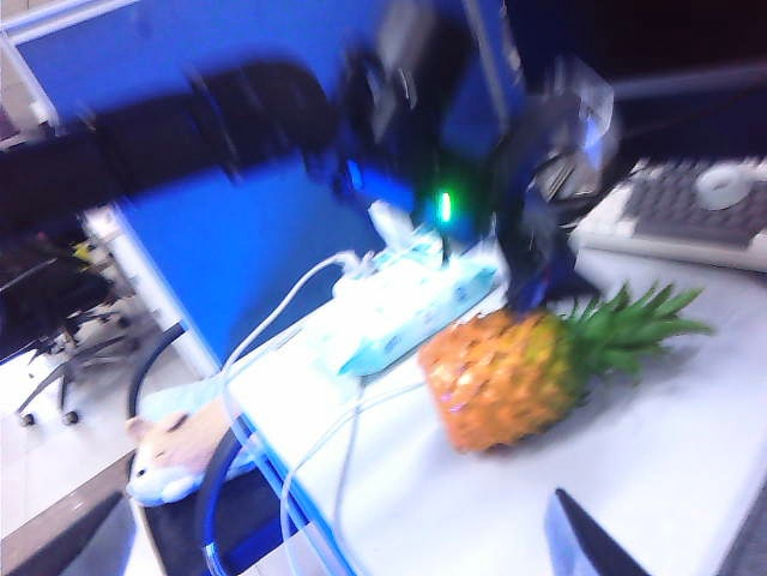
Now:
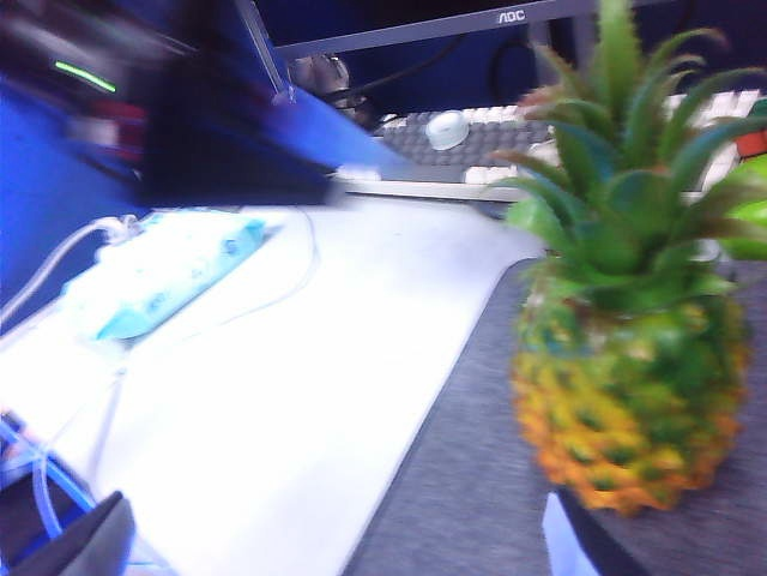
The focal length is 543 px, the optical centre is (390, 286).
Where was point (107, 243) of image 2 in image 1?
[342, 277]
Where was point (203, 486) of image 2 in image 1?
[448, 555]
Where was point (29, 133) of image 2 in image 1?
[291, 174]
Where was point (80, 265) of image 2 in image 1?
[319, 296]
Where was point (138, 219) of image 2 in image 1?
[373, 256]
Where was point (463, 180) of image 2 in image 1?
[744, 248]
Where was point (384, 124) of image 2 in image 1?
[632, 174]
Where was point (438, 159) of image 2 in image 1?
[707, 219]
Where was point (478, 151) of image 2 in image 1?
[764, 215]
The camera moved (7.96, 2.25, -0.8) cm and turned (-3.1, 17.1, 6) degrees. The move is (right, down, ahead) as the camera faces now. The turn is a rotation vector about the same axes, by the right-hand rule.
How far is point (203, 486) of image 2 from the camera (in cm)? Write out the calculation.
Match in image 1: (448, 555)
Lens distortion: small
Corrected for the turn = (448, 555) rotated by (3.1, -17.1, -6) degrees = (311, 522)
Disparity in x = 311 - 203 = 108 px
Pixels from centre = 311 - 390 = -79 px
Depth = (focal length · move right - pixels from centre · move ahead) / disparity = (543 · 7.96 - (-79) · (-0.8)) / 108 = (4322.28 - 63.2) / 108 = 4259.08 / 108 = 39.4 cm
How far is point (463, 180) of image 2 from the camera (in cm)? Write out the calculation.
Match in image 1: (744, 248)
Lens distortion: small
Corrected for the turn = (744, 248) rotated by (3.1, -17.1, -6) degrees = (541, 200)
Disparity in x = 541 - 463 = 78 px
Pixels from centre = 541 - 390 = 151 px
Depth = (focal length · move right - pixels from centre · move ahead) / disparity = (543 · 7.96 - 151 · (-0.8)) / 78 = (4322.28 - (-120.8)) / 78 = 4443.08 / 78 = 57.0 cm
